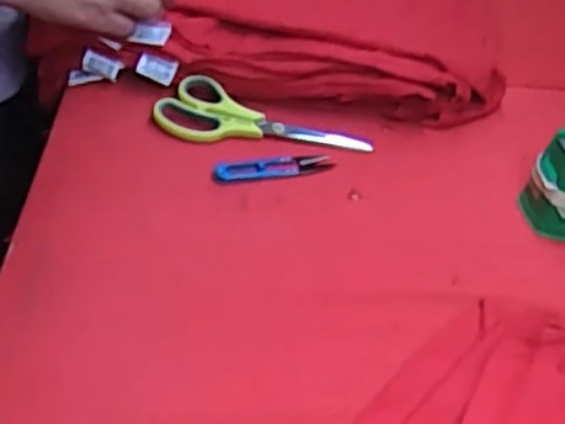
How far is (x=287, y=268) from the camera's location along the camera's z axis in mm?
587

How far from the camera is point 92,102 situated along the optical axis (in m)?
0.72

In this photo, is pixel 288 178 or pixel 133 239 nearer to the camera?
pixel 133 239

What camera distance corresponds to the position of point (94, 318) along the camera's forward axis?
1.736 feet

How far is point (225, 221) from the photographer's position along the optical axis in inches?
24.23

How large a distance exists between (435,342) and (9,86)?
52.4 centimetres

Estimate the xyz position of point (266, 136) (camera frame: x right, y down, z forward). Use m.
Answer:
(-0.014, -0.066, 0.702)

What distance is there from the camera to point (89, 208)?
1.977ft

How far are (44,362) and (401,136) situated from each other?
1.237 feet

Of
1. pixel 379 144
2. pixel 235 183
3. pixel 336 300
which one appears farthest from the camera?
pixel 379 144

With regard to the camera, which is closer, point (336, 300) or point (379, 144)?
point (336, 300)

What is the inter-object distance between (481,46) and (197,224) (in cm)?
39.0

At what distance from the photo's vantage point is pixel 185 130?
0.69 meters

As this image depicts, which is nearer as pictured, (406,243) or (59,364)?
(59,364)

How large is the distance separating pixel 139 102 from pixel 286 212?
0.605 ft

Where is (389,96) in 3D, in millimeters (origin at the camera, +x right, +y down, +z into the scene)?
(96, -104, 723)

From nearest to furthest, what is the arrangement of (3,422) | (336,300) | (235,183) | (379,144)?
(3,422) < (336,300) < (235,183) < (379,144)

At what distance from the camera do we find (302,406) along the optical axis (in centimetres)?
50.2

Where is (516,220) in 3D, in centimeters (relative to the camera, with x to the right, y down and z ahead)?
(18.5, 0.6, 64.2)

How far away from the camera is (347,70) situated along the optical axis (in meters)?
0.72

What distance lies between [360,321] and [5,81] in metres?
0.48

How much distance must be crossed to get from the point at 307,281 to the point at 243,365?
8.8 cm

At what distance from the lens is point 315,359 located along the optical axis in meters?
0.53
